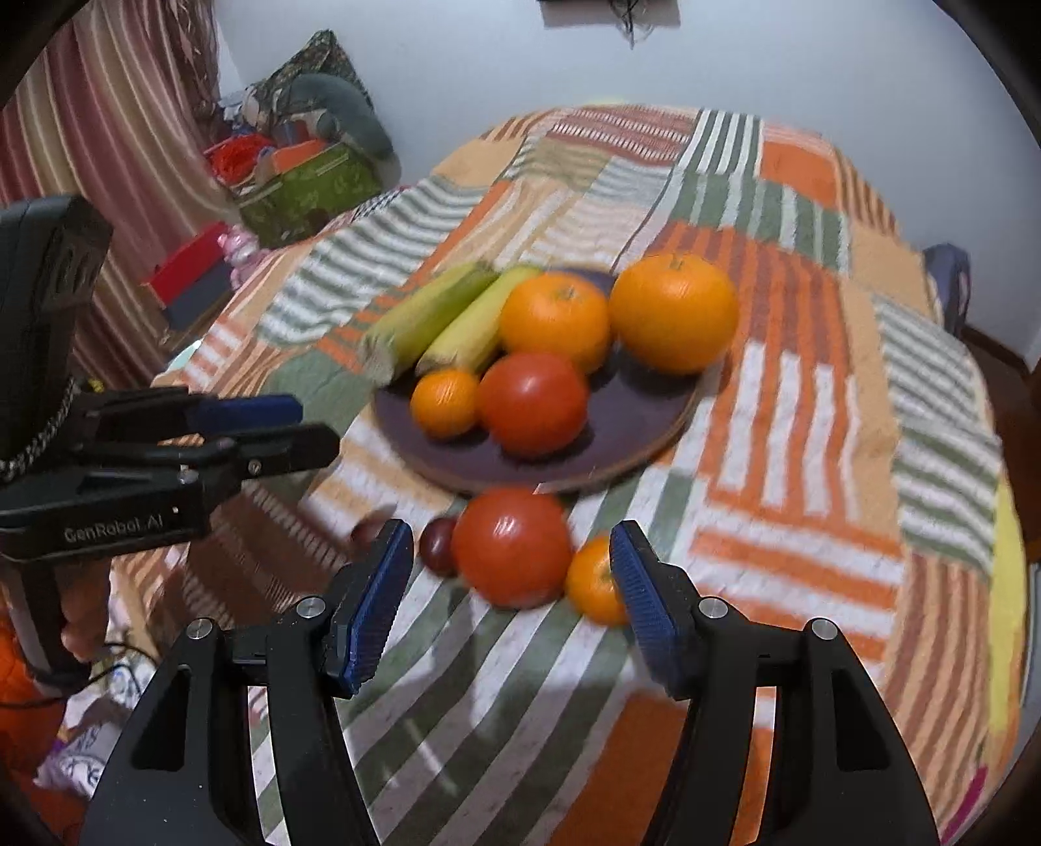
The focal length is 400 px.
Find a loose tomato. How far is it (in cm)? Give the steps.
Position in the image: (513, 547)
Opposite edges: (452, 531), (570, 563)
Span in pixels = sqrt((570 - 452)**2 + (563 - 531)**2) = 122 px
True span ~ 4.5 cm
Distance from the camera = focal length * true span / span in pixels = 400 * 4.5 / 122 = 14.8 cm
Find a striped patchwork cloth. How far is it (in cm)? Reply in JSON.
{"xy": [814, 423], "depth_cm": 17.0}
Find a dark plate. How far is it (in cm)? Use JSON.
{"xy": [625, 423], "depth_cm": 19.2}
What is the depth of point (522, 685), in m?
0.13
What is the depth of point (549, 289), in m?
0.20
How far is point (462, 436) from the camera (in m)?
0.21
